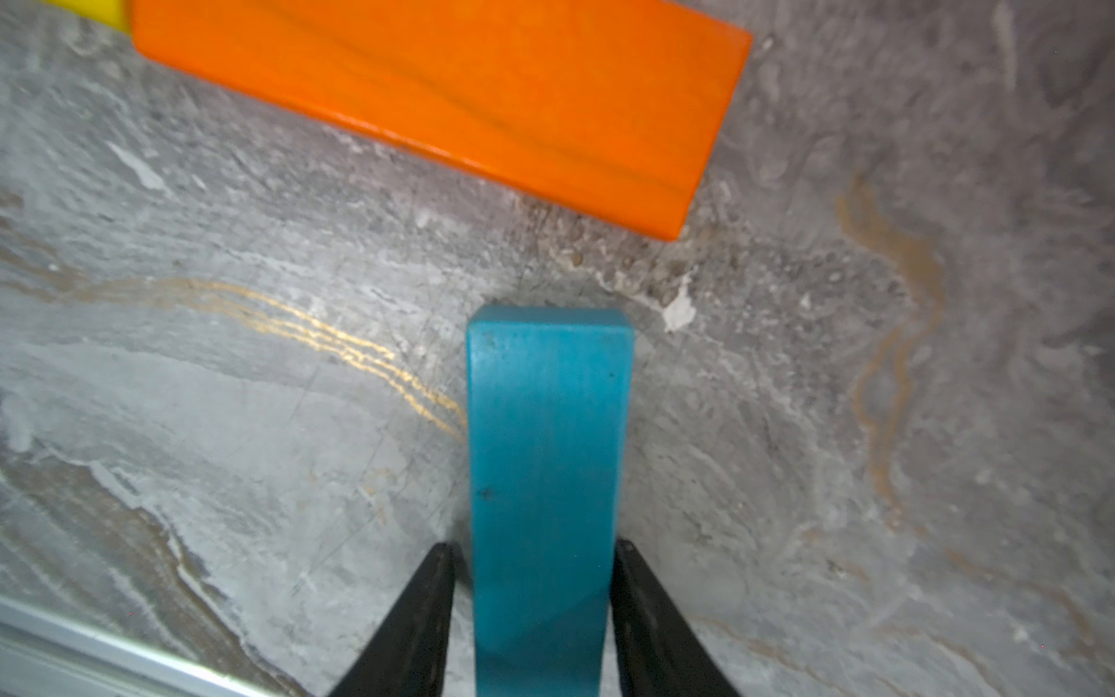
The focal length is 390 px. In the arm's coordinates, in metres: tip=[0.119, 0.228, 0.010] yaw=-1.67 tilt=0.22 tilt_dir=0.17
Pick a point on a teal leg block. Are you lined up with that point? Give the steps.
Teal leg block: at (547, 356)
Spot straight below the gripper: (537, 566)
Offset right in the picture: about 0.002 m
Offset up in the picture: about 0.053 m
Picture right, in the arm's axes = (cos(yaw), sin(yaw)) = (cos(-1.67), sin(-1.67)) = (-0.099, -0.995)
Picture up, in the arm's axes = (-sin(yaw), cos(yaw)) = (0.995, -0.099)
Move = offset right * picture right + offset up * picture up = 0.002 * (-0.099, -0.995) + 0.053 * (0.995, -0.099) = (0.053, -0.007) m
New position = tip + move = (0.119, 0.228) + (0.053, -0.007) = (0.172, 0.221) m
Length of the move = sqrt(0.053^2 + (-0.007)^2) = 0.053 m
Lined up (within 0.02 m)? 0.053 >= 0.02, so no
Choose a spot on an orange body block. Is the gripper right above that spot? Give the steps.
Orange body block: at (567, 97)
Spot straight below the gripper: (537, 566)
Offset right in the picture: about 0.004 m
Offset up in the picture: about 0.091 m
Picture right, in the arm's axes = (cos(yaw), sin(yaw)) = (cos(-1.67), sin(-1.67)) = (-0.099, -0.995)
Picture up, in the arm's axes = (-sin(yaw), cos(yaw)) = (0.995, -0.099)
Move = offset right * picture right + offset up * picture up = 0.004 * (-0.099, -0.995) + 0.091 * (0.995, -0.099) = (0.090, -0.013) m
New position = tip + move = (0.119, 0.228) + (0.090, -0.013) = (0.209, 0.215) m
Length of the move = sqrt(0.090^2 + (-0.013)^2) = 0.091 m
Lined up (within 0.02 m)? 0.091 >= 0.02, so no
